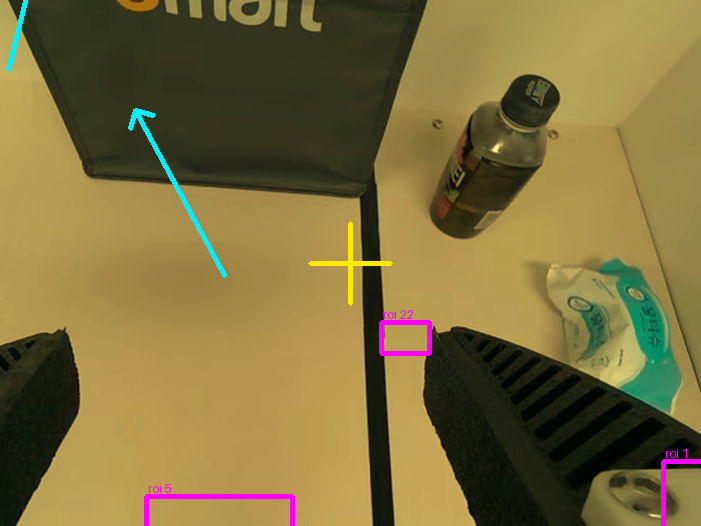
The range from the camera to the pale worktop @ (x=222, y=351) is 46cm.
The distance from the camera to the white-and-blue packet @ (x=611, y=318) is 43cm.
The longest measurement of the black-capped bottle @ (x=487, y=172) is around 16cm.
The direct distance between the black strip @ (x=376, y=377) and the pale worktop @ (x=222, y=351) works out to 14cm.
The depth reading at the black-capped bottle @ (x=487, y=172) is 43cm.
